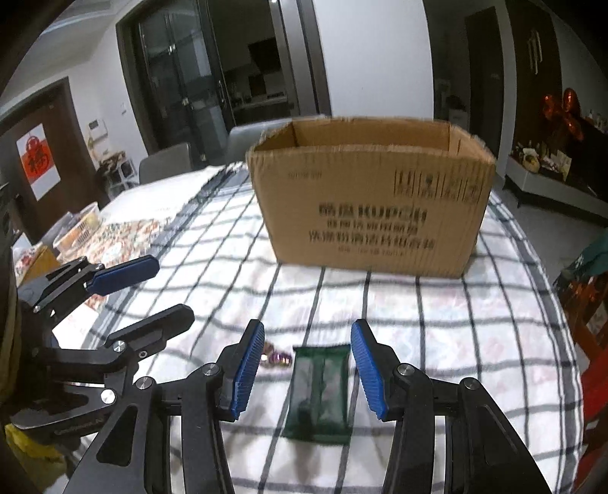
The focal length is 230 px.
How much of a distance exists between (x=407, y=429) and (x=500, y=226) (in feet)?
1.295

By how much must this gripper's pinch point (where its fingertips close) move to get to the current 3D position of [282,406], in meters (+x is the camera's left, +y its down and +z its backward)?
(0.023, 0.089, -0.045)

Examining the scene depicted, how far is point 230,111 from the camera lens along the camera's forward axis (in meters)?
1.315

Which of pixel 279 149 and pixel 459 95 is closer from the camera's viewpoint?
pixel 279 149

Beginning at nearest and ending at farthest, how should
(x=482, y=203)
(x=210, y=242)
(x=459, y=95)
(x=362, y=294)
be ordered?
(x=482, y=203) < (x=362, y=294) < (x=210, y=242) < (x=459, y=95)

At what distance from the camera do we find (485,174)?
14.3 cm

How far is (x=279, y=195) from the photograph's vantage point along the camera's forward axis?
22.3 centimetres

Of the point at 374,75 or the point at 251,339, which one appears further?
the point at 374,75

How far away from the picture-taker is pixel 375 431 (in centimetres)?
14.5

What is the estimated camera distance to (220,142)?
1528 mm

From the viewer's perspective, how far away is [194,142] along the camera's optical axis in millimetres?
1542

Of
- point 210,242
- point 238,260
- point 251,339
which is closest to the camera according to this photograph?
point 251,339

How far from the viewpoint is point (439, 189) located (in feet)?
0.558

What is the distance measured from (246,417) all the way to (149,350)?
0.123 metres

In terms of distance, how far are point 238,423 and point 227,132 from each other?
1761 mm

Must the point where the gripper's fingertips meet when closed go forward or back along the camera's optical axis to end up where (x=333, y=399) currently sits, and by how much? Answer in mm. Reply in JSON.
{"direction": "forward", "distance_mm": 37}

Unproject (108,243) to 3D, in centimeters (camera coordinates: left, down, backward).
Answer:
(56.4, -5.1, -48.2)

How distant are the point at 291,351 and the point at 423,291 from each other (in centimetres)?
15.8

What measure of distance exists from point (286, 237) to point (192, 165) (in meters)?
0.717

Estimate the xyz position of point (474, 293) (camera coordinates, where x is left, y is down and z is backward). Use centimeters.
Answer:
(-19.4, 3.7, -22.1)

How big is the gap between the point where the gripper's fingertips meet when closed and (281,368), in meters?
0.098

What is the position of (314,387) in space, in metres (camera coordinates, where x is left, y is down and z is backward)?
(-0.006, 0.105, -0.176)

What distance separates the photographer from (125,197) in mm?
794

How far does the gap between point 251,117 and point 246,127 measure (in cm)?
292.4

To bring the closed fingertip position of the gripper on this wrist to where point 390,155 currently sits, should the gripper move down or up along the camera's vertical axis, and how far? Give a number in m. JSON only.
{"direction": "up", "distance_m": 0.120}

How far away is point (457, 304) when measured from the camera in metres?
0.217

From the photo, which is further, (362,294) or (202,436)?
(362,294)
